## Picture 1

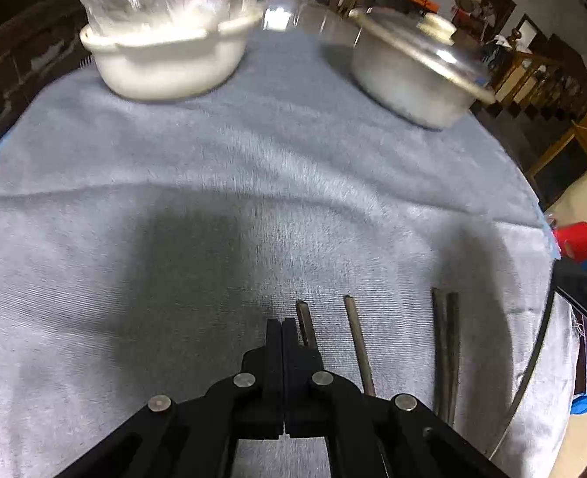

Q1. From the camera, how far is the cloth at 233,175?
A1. 20.5 cm

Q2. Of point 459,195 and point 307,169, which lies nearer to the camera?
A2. point 307,169

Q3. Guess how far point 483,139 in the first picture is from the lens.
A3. 40.5 cm

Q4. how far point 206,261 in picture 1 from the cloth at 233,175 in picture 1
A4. 7.5 cm

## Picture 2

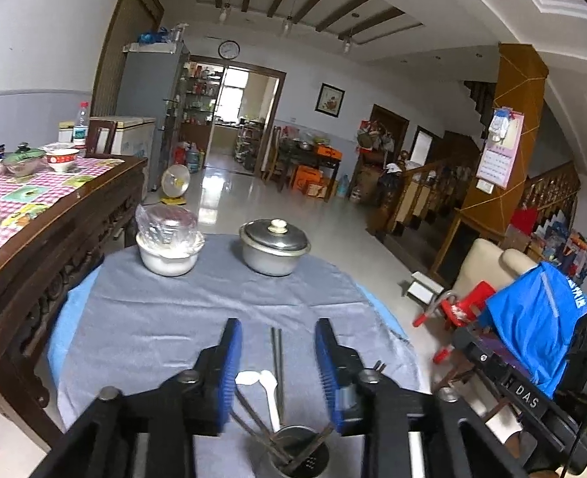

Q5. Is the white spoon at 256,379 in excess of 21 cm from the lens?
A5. yes

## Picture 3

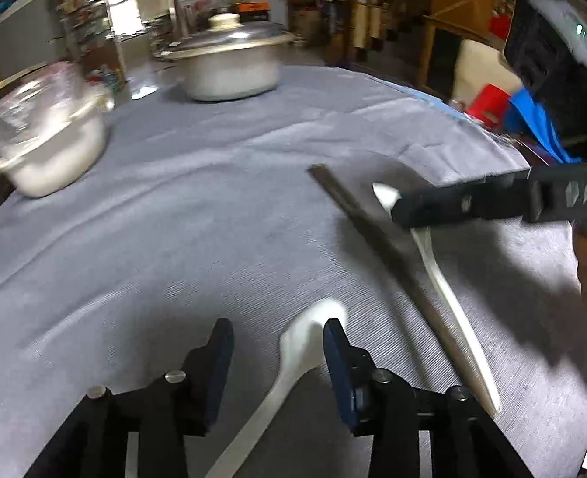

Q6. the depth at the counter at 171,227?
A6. 20.6 cm

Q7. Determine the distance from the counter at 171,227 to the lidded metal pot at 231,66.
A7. 28.6 cm

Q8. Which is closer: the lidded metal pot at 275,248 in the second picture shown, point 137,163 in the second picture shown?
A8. the lidded metal pot at 275,248 in the second picture shown

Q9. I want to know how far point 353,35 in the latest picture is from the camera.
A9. 232.1 cm

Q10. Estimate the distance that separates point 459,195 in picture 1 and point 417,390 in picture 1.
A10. 22.9 cm

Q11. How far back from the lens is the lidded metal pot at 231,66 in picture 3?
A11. 33.9 cm

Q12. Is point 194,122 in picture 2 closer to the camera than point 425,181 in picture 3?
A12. no

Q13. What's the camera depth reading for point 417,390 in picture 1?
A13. 15.9 cm

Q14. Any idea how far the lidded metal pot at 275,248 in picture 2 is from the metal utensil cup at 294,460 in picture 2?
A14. 54.5 cm

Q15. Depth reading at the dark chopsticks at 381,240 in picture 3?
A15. 19.6 cm

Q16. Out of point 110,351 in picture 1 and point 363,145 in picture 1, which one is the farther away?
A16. point 363,145 in picture 1

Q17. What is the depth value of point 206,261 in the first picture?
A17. 16.8 cm

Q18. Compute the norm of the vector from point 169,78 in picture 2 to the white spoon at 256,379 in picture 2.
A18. 298.7 cm

